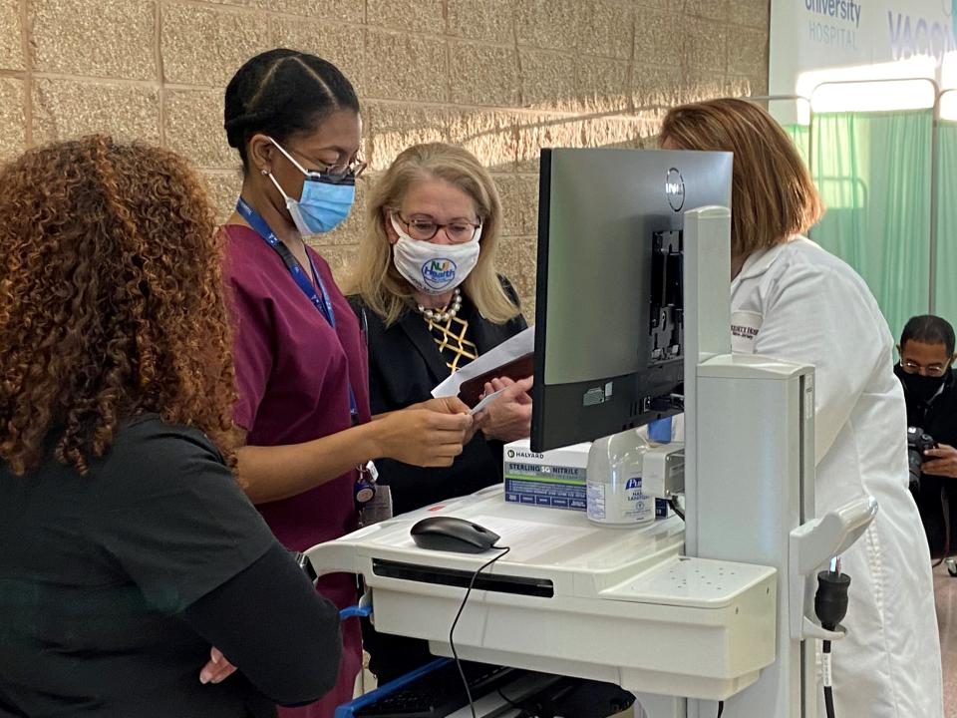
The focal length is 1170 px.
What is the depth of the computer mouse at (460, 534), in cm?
141.8
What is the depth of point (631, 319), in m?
1.417
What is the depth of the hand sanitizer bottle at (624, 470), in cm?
153.4
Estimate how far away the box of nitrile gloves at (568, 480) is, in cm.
168.4
